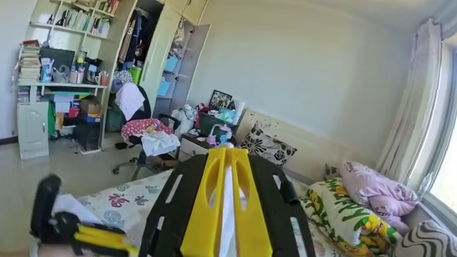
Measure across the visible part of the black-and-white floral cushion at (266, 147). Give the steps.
Actual size ≈ 54.1 cm
Endpoints: (246, 135), (287, 160)
Size in the image = √((287 − 246)² + (160 − 135)²) = 48 px
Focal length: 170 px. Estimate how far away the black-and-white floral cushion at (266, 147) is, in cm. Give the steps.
Depth = focal length × actual size ÷ size in the image = 170 × 54.1 ÷ 48 = 191.6 cm
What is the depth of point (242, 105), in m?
2.25
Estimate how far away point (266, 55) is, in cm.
203.5
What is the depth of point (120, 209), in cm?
71.9
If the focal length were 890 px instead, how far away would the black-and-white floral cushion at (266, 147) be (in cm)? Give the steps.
Depth = focal length × actual size ÷ size in the image = 890 × 54.1 ÷ 48 = 1003.1 cm
